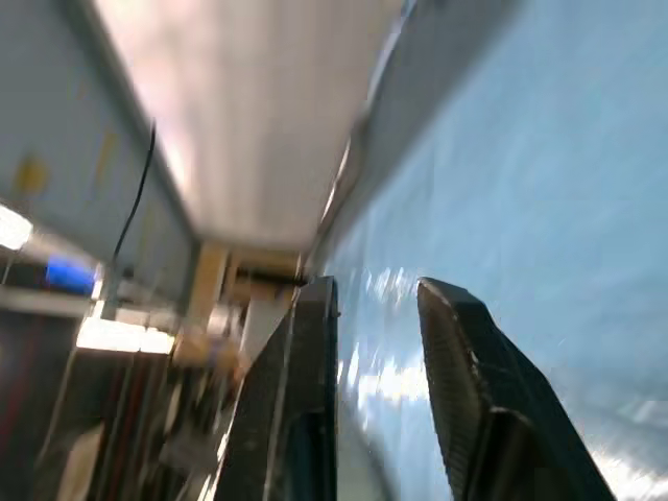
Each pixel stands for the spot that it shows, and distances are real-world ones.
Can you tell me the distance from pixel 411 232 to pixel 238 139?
642mm

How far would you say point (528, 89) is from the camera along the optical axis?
25.7 cm

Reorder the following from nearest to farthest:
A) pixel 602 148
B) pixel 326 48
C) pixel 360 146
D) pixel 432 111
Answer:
pixel 602 148 → pixel 432 111 → pixel 326 48 → pixel 360 146

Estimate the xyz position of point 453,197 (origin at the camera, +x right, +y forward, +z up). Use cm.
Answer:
(10.4, 34.7, 4.8)

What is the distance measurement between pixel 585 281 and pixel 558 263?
21 mm

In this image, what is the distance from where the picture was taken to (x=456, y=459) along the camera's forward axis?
71 mm

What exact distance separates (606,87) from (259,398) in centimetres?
21.5

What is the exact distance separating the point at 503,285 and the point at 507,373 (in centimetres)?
19.9

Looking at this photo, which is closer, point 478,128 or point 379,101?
point 478,128

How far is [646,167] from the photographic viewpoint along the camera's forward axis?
0.163m

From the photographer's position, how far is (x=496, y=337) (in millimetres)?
72

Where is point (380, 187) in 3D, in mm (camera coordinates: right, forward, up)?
(78, 639, 105)

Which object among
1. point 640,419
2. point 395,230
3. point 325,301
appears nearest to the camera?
point 325,301

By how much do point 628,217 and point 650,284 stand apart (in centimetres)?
3.0

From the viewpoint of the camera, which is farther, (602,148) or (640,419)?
(602,148)

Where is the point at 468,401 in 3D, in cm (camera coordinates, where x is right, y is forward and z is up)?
(2.2, 6.7, -2.4)

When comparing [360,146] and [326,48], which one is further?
[360,146]

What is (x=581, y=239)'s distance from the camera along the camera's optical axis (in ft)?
0.627

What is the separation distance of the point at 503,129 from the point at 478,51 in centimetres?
10.5

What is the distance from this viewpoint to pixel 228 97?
840 mm

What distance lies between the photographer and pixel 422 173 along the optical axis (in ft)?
1.434

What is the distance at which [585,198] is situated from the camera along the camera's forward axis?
0.193 m

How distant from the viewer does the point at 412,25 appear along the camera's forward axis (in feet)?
1.946
